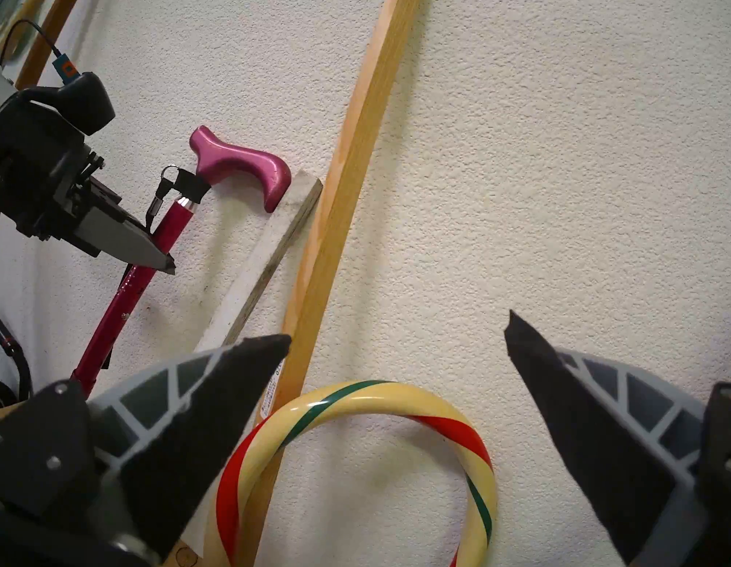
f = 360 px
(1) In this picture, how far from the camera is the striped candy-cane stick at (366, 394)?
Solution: 0.232 m, roughly.
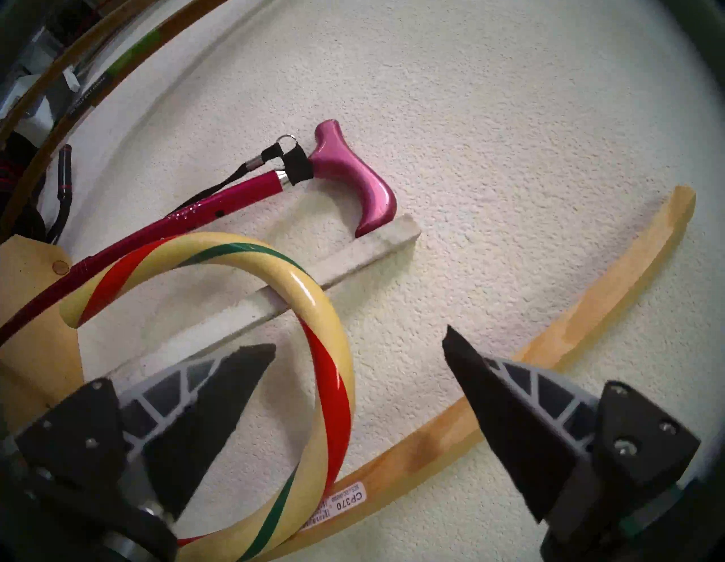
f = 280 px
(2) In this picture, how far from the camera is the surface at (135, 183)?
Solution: 0.334 m, roughly.
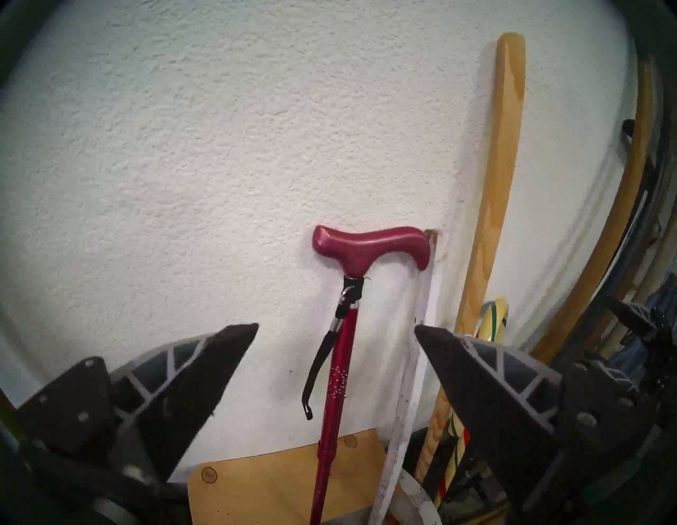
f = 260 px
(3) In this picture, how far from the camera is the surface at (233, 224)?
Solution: 0.189 m, roughly.
